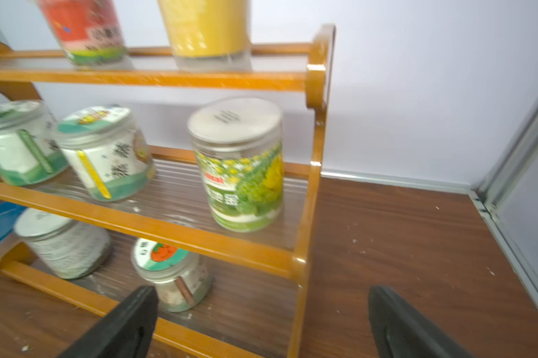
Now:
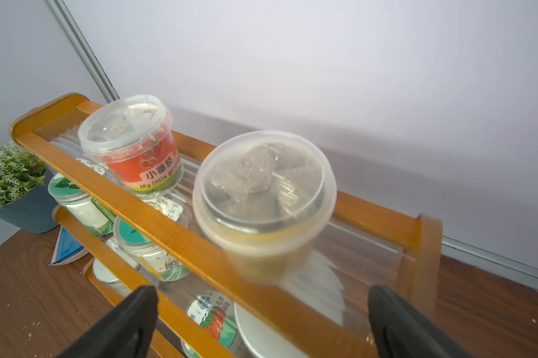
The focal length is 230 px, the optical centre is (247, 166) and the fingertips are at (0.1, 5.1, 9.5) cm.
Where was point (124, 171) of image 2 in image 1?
[69, 23]
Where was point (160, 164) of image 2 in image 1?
[107, 27]
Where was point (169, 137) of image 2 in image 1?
[114, 5]
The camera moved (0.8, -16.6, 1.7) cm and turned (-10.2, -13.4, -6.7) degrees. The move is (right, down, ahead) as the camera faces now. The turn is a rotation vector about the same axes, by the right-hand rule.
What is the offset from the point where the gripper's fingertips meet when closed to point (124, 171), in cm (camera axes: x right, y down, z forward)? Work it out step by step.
Same point in image 1: (69, 23)
Lens distortion: small
With the camera's turn undone = (69, 23) rotated by (10.2, 13.4, 6.7) degrees = (145, -33)
Disparity in y = -33 − 171 = -204 px
Pixels from centre = -33 − 166 = -199 px
Depth = (focal length × move down − pixels from centre × move ahead) ÷ disparity = (230 × (-16.6) − (-199) × 1.7) ÷ (-204) = (-3818 − (-338.3)) ÷ (-204) = -3479.7 ÷ (-204) = 17.1 cm
Right of the camera = (x − centre x) × depth ÷ focal length = (124 − 247) × 17.1 ÷ 230 = -9.1 cm
Down from the camera = (y − centre y) × depth ÷ focal length = (171 − 166) × 17.1 ÷ 230 = 0.4 cm
Offset = (right, down, depth) − fingertips = (-9.1, 0.4, 17.1) − (0.1, 5.1, 9.5) = (-9.2, -4.7, 7.6) cm
Between the fingers? no
